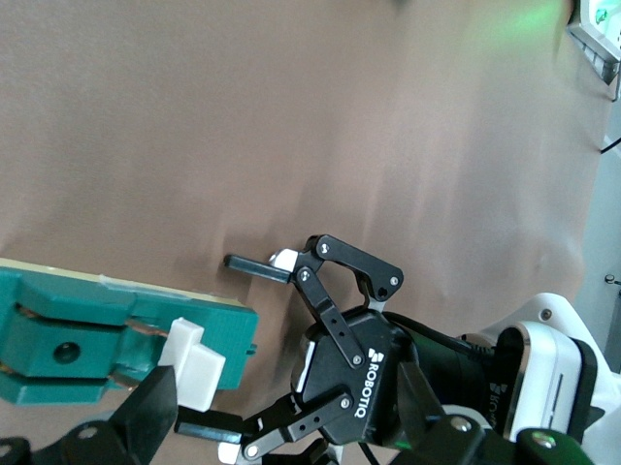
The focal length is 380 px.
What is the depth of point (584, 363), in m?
0.164
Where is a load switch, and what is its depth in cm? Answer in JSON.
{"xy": [97, 335], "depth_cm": 14.4}
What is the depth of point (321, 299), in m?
0.203
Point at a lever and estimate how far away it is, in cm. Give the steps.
Location: (195, 364)
Edge pixels: (177, 403), (203, 329)
Apparent span = √((203 - 177)² + (403 - 329)²) = 78 px
True span ≈ 3.0 cm
Distance from the camera = focal length · true span / apparent span = 380 · 3.0 / 78 = 14.6 cm
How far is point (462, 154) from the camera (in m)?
0.349
